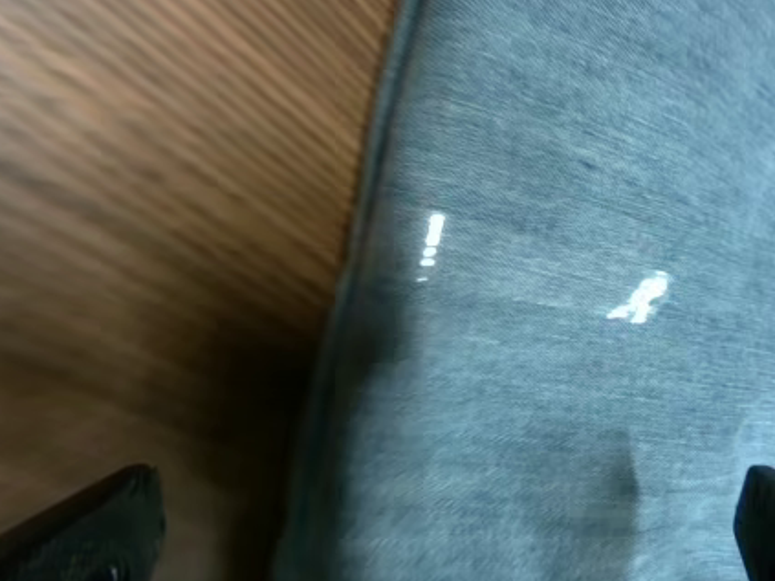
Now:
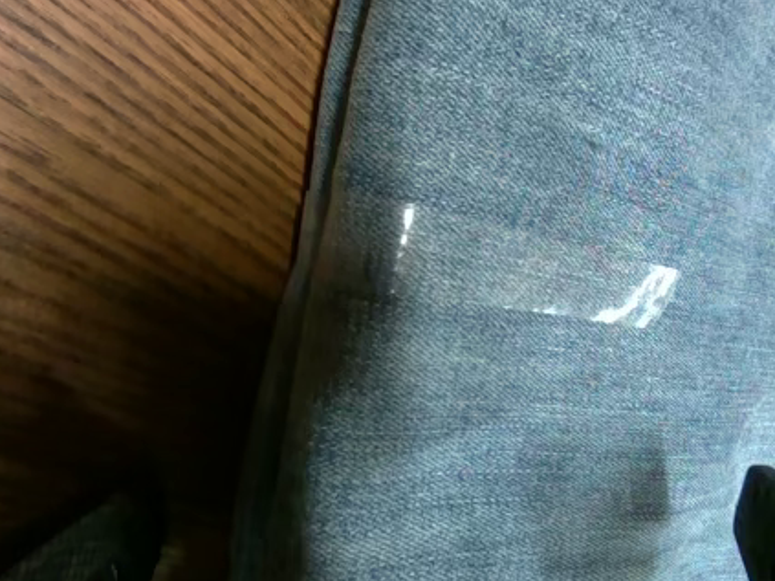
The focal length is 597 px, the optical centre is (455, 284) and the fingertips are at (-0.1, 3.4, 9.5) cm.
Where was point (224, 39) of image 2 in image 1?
[295, 84]
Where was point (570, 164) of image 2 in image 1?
[568, 181]
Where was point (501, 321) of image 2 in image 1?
[509, 310]
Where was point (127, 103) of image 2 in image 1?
[220, 133]
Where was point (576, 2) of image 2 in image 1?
[572, 52]
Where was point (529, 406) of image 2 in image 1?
[535, 386]
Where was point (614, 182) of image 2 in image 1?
[609, 197]
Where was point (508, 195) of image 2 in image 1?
[515, 206]
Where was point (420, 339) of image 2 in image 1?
[441, 320]
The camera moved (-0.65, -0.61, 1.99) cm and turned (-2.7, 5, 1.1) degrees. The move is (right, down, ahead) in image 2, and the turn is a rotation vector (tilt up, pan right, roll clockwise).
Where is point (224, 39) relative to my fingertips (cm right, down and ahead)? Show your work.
Match in image 1: (295, 84)
Lens distortion: small, but the parallax is too slight for a reliable depth
Depth by eye ~ 9.5 cm
Right of the camera = (x - centre x) * depth / focal length = (224 - 455) * 9.5 / 597 = -3.7 cm
Down from the camera = (y - centre y) * depth / focal length = (39 - 284) * 9.5 / 597 = -3.9 cm
From the fingertips = (right, down, depth) - fingertips = (-3.7, -3.9, 9.5) - (-0.1, 3.4, 9.5) = (-3.6, -7.3, 0.0) cm
Would the fingertips close on that exact spot? no
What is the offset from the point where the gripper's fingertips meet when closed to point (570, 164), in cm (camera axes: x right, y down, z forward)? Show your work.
Match in image 1: (568, 181)
Lens distortion: small
Corrected for the turn = (568, 181) rotated by (2.7, -5, -1.1) degrees = (513, 152)
Parallax in x = 513 - 570 = -57 px
Pixels from centre = 513 - 455 = 58 px
Depth = (focal length * move right - pixels from centre * move ahead) / parallax = (597 * (-0.65) - 58 * 1.99) / (-57) = (-388.05 - 115.42) / (-57) = -503.47 / (-57) = 8.8 cm
Right of the camera = (x - centre x) * depth / focal length = (570 - 455) * 8.8 / 597 = 1.7 cm
Down from the camera = (y - centre y) * depth / focal length = (164 - 284) * 8.8 / 597 = -1.8 cm
From the fingertips = (right, down, depth) - fingertips = (1.7, -1.8, 8.8) - (-0.1, 3.4, 9.5) = (1.8, -5.2, -0.7) cm
Would the fingertips close on that exact spot? no
